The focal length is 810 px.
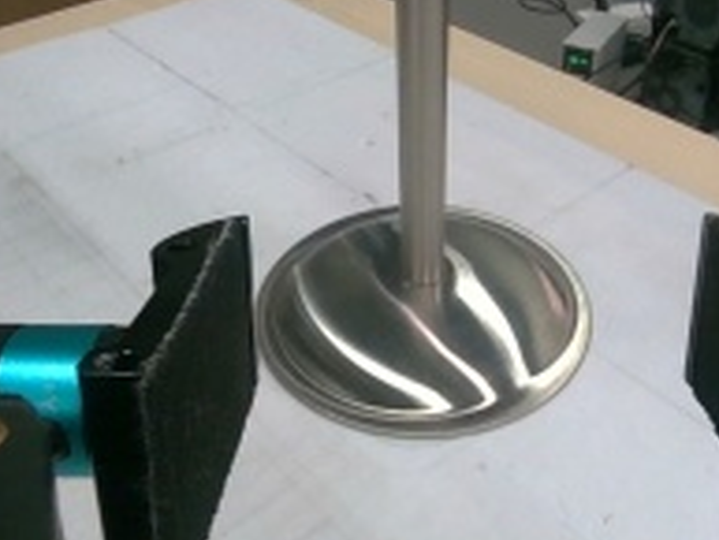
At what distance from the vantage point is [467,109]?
499 millimetres

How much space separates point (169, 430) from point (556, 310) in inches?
11.45

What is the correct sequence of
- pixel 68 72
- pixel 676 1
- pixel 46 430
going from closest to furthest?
pixel 46 430 → pixel 68 72 → pixel 676 1

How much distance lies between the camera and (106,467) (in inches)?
2.76

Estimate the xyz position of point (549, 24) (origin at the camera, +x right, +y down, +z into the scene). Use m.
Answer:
(0.528, -0.682, 2.203)

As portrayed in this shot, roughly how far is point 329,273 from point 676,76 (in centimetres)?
153.3

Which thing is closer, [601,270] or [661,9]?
[601,270]

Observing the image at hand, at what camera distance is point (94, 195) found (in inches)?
17.43

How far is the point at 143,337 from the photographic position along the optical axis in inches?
2.90

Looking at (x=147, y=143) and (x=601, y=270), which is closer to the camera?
(x=601, y=270)

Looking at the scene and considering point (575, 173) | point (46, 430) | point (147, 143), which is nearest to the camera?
point (46, 430)

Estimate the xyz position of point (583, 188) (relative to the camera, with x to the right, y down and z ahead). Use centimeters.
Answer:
(12.0, -4.4, 42.7)

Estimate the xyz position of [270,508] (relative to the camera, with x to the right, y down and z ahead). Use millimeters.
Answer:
(-31, 83, 286)

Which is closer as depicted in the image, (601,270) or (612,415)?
(612,415)

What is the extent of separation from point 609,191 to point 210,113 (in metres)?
0.248

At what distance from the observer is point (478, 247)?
1.253 feet

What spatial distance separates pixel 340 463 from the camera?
11.78 inches

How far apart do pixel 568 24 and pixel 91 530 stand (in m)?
2.172

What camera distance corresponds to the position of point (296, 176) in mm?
448

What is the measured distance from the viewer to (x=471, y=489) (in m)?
0.288

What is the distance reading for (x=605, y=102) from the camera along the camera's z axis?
0.513 m

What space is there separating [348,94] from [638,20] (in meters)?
1.872

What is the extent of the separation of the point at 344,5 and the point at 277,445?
474 millimetres
